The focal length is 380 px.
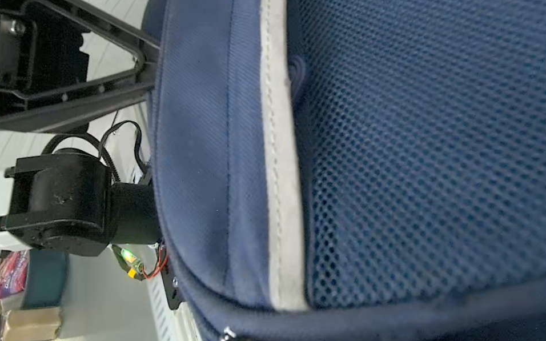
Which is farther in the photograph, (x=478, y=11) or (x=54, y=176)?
(x=54, y=176)

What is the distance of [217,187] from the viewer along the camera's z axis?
0.110 m

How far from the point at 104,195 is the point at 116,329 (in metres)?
0.217

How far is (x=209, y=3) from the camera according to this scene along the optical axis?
0.451ft

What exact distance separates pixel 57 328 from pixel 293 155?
78.7 cm

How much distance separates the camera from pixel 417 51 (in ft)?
0.293

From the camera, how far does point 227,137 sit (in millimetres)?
112

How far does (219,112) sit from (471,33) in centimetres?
7.1

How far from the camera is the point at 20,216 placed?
1.108 ft

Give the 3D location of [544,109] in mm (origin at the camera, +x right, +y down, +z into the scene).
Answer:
(51, -11, 70)

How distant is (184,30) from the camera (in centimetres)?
14.1

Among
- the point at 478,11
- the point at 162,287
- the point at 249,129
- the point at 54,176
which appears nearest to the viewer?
the point at 478,11

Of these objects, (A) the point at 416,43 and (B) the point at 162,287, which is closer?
(A) the point at 416,43

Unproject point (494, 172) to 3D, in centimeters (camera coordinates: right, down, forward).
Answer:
(4.3, 0.0, 7.2)

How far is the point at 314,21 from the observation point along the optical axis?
0.112 metres

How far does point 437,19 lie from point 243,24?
5.8cm

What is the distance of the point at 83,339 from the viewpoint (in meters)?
0.614

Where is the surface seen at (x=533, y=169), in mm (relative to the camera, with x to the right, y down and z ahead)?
(48, 0, 68)

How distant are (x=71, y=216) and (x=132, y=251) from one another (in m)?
0.120

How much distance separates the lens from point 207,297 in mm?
104

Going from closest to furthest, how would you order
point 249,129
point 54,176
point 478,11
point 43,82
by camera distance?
point 478,11 → point 249,129 → point 43,82 → point 54,176

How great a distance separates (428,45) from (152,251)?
0.409 meters
